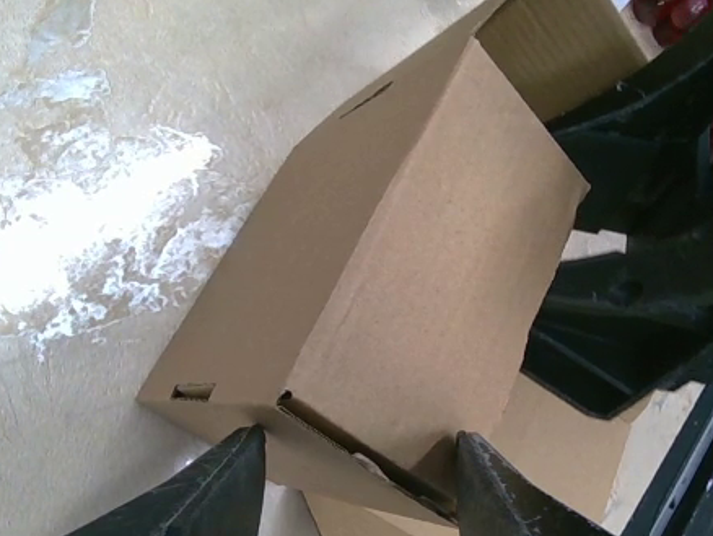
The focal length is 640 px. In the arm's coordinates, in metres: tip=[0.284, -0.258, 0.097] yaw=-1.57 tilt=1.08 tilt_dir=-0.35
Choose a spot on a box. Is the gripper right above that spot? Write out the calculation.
Box: at (358, 325)
Going straight down, the gripper lands at: (358, 442)
Gap right in the image ≈ -0.009 m
Gap up in the image ≈ 0.025 m
Image right, in the arm's axes = (cos(yaw), sin(yaw)) = (cos(-1.57), sin(-1.57)) = (0.001, -1.000)
Image up, in the arm's axes = (-sin(yaw), cos(yaw)) = (1.000, 0.001)
Move = gap right * image right + gap up * image up = -0.009 * (0.001, -1.000) + 0.025 * (1.000, 0.001) = (0.025, 0.009) m
New position = tip + move = (0.284, -0.258) + (0.025, 0.009) = (0.309, -0.249) m
Distance to move = sqrt(0.025^2 + 0.009^2) = 0.027 m
Lined up (within 0.02 m)? 0.027 >= 0.02, so no
